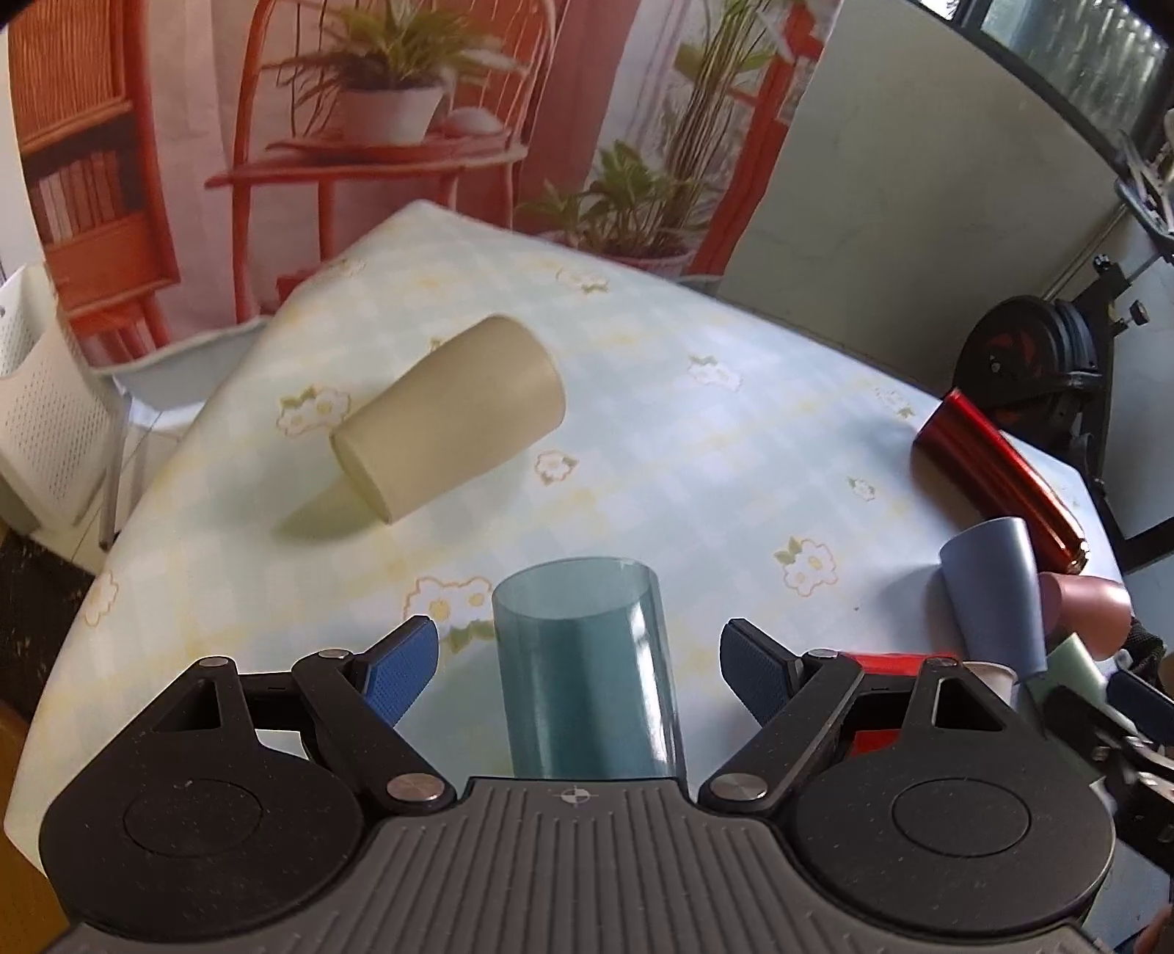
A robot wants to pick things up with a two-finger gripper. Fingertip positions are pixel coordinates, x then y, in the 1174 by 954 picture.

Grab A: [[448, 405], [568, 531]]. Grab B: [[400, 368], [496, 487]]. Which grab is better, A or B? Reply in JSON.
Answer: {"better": "B", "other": "finger_hits_object"}

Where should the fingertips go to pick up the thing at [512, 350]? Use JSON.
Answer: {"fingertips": [[379, 386], [536, 463]]}

